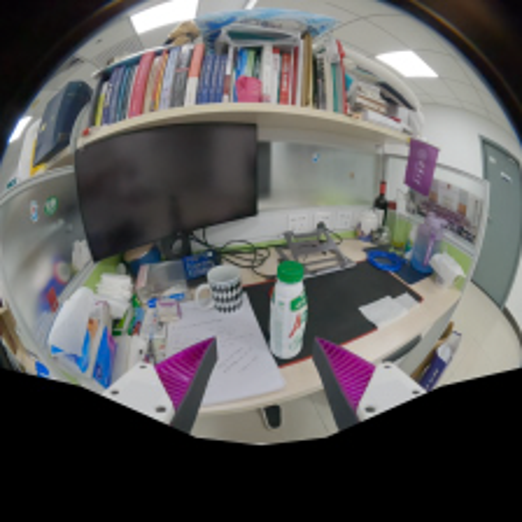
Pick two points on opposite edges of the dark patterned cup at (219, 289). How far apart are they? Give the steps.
Real size ≈ 11.0 cm
Opposite edges: (219, 266), (219, 311)
Apparent size = 311 − 266 = 45 px
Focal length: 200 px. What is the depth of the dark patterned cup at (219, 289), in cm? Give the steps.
Depth = focal length × real size / apparent size = 200 × 11.0 / 45 = 48.9 cm
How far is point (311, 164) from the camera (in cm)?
73.1
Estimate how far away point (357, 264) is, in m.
0.691
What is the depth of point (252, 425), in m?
0.957
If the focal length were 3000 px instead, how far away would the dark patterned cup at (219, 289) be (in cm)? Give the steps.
Depth = focal length × real size / apparent size = 3000 × 11.0 / 45 = 733.3 cm
